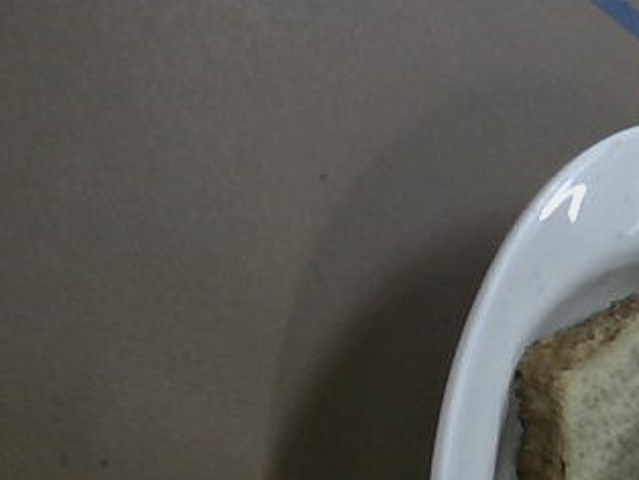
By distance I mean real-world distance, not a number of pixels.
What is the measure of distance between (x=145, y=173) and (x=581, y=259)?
99 millimetres

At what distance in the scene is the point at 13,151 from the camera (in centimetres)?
18.1

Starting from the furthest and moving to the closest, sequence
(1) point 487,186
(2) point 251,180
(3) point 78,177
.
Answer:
(1) point 487,186, (2) point 251,180, (3) point 78,177

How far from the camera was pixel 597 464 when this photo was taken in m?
0.201

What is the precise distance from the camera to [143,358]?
187 mm

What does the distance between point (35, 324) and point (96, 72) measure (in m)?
0.051

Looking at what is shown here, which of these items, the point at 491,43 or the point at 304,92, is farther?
the point at 491,43

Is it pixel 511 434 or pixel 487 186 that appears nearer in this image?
pixel 511 434

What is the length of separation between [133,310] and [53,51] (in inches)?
2.03

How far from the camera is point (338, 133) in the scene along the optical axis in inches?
8.91

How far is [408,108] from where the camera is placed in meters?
0.241

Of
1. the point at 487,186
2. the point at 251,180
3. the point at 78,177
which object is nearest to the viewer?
the point at 78,177

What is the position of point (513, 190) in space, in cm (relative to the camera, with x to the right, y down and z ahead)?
(5.4, -1.4, 26.1)

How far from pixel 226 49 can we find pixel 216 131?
0.019 metres

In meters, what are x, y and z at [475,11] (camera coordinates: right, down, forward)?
(0.043, -0.064, 0.264)

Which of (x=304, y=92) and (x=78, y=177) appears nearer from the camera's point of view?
(x=78, y=177)

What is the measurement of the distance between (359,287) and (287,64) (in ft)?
0.177

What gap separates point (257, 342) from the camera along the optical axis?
0.666 feet

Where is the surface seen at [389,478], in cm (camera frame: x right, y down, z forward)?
(1.6, 5.6, 21.8)

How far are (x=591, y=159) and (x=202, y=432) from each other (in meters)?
0.105

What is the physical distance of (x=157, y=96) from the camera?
20.0 cm

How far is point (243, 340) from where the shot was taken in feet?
0.659

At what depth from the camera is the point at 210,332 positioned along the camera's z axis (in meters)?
0.197
